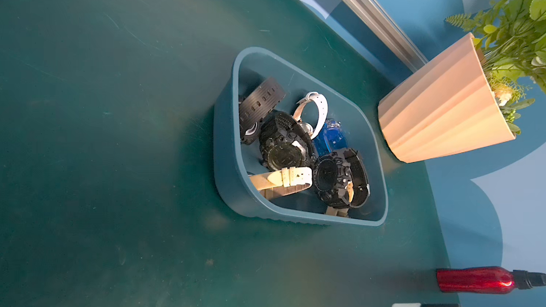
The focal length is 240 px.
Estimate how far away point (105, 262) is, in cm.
17.6
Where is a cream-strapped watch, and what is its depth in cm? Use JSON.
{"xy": [282, 182], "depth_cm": 23.0}
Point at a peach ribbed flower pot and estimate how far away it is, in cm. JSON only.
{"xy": [440, 117], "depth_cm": 44.0}
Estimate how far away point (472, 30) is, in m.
0.486
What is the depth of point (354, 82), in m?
0.500
